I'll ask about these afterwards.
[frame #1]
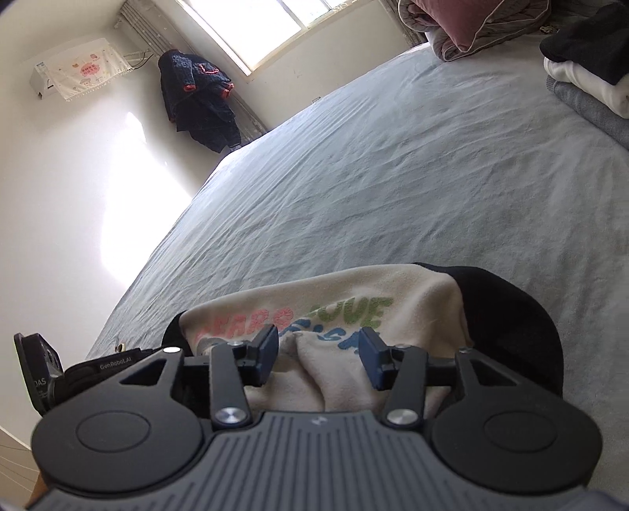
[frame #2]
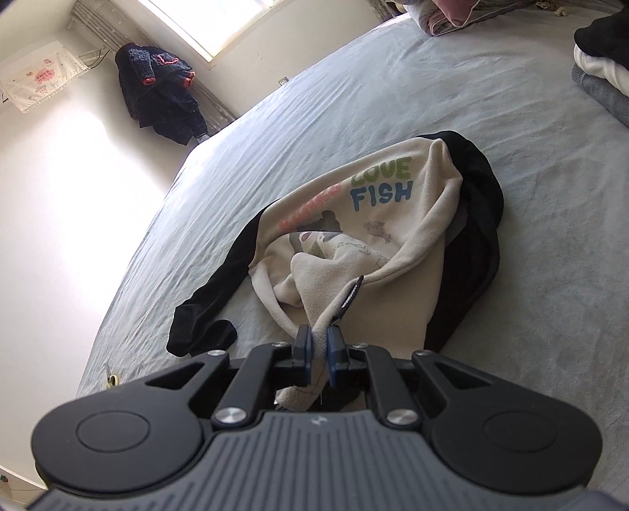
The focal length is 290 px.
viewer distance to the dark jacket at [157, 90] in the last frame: 1.79m
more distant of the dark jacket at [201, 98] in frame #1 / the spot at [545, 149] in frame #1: The dark jacket at [201, 98] in frame #1
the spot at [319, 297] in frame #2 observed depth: 0.21m
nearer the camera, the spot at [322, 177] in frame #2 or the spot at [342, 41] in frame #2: The spot at [322, 177] in frame #2
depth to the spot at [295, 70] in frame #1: 2.15m
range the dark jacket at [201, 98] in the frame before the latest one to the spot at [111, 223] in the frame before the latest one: 1.28m
